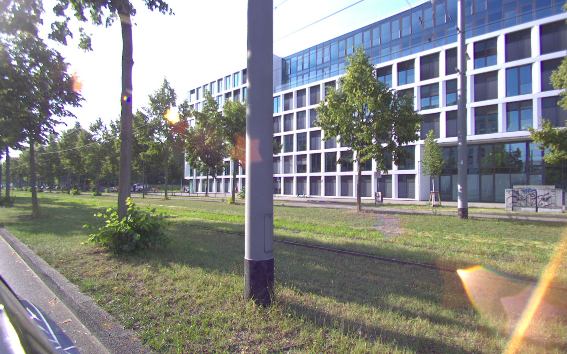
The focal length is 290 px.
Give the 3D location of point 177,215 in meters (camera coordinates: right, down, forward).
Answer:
(-5.08, 1.91, 14.69)

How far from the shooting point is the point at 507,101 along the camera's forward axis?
2921cm

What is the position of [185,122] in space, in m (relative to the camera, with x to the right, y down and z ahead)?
(-9.51, -5.31, 29.88)

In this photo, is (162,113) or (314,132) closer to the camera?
(162,113)

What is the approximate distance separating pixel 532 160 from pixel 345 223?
2957cm

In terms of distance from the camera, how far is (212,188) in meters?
62.9

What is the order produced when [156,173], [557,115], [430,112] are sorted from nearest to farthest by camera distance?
[557,115] < [430,112] < [156,173]

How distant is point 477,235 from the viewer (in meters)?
8.26

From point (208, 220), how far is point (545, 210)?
1964 cm

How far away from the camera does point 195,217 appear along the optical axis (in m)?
13.6

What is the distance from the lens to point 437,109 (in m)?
33.5

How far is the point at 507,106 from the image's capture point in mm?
29398

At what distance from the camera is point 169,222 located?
454 inches

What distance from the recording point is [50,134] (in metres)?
11.9

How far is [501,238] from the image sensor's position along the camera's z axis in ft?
25.8

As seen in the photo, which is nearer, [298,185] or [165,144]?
[165,144]

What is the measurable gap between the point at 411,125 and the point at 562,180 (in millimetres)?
26777

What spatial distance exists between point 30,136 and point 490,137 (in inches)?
1437

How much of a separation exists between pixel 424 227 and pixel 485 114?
90.5 feet

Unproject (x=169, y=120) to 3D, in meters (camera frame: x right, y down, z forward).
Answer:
(-10.08, -4.97, 27.05)

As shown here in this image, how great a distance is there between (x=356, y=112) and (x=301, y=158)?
32.3 meters

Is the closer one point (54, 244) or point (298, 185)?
point (54, 244)

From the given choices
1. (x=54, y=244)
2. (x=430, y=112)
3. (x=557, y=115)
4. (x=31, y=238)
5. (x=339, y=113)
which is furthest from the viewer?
(x=430, y=112)
